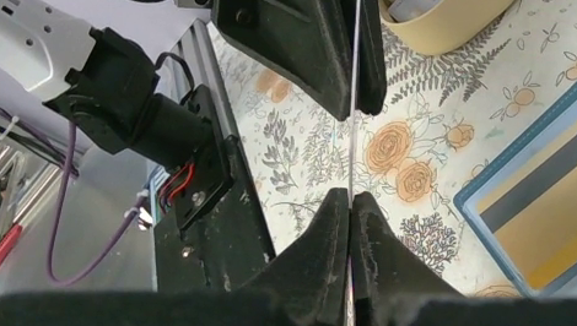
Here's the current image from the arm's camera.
(1) Compare the depth of the spot at [460, 75] and the spot at [179, 120]. Which is farther?
Solution: spot at [179, 120]
(2) Which of the spot at [4, 174] and the spot at [554, 178] is at the greater distance from the camera?
Solution: spot at [4, 174]
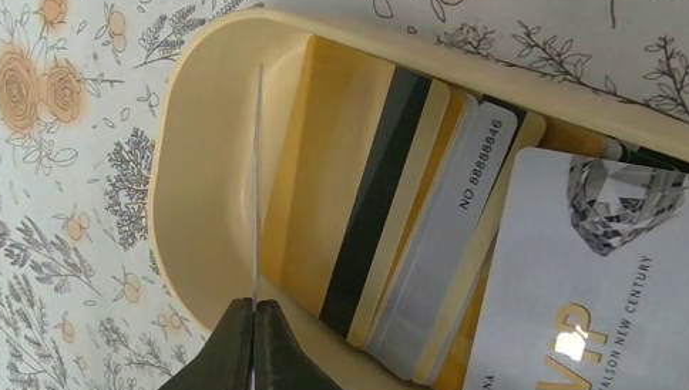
(3) Compare the depth of the spot at [356, 60] and the spot at [609, 266]. Which is farther?
Solution: spot at [356, 60]
(4) Which of the spot at [516, 43] and the spot at [111, 256] is at the greater distance from the camera?
Solution: spot at [111, 256]
